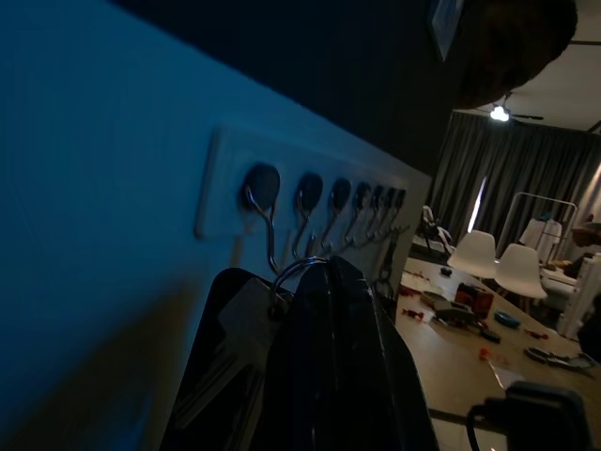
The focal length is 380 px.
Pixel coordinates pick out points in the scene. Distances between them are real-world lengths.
[INFO] spatial distance the point at (371, 350) to the point at (175, 203): 65 mm
[INFO] estimated depth of the point at (142, 386): 111 mm
[INFO] the point at (175, 203) z-depth: 102 mm
